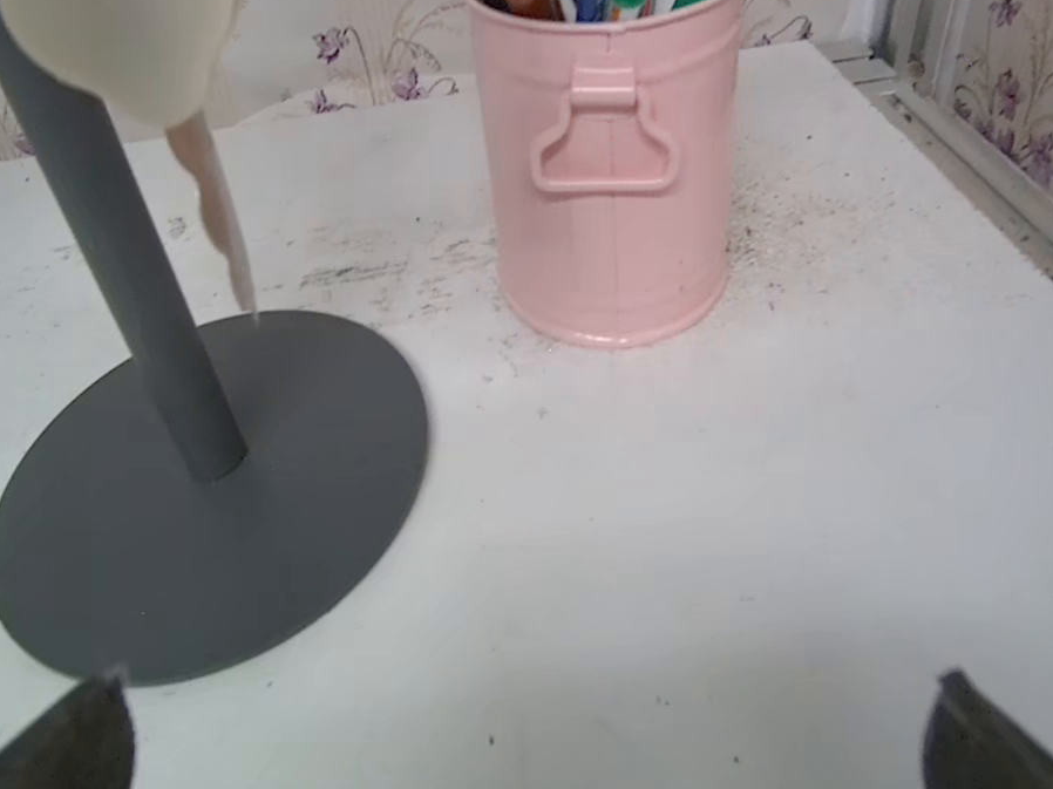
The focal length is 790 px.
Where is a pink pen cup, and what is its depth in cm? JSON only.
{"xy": [602, 99], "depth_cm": 23.0}
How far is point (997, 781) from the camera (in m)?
0.078
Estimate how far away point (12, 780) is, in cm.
7.8
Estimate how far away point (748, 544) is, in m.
0.227
